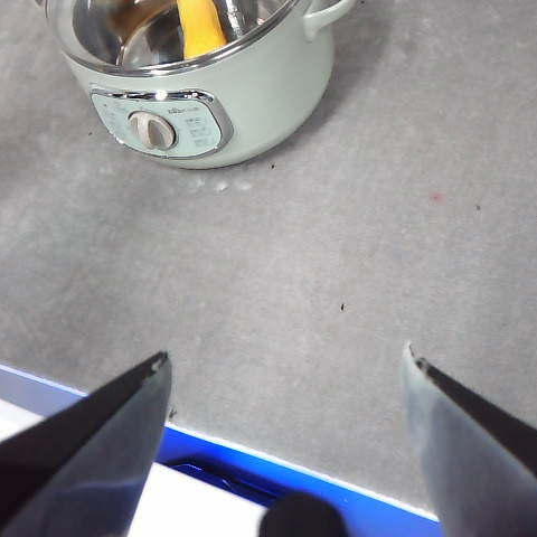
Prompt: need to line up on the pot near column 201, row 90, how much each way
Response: 0.072 metres to the left and 0.058 metres up

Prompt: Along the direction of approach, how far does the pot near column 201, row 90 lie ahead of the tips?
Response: 0.310 metres

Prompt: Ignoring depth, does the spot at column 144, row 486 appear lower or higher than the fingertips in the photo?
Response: lower

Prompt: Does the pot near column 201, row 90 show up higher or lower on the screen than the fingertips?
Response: higher

